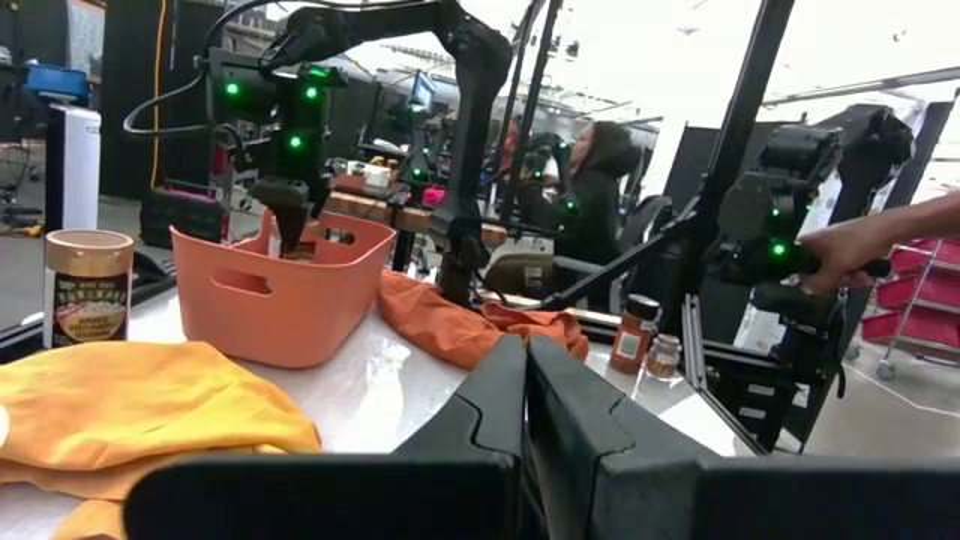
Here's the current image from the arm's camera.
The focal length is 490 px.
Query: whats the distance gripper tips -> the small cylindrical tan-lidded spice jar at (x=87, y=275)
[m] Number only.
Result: 0.442
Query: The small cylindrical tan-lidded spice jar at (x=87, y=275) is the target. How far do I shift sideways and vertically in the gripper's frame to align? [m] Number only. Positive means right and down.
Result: -0.337, 0.080
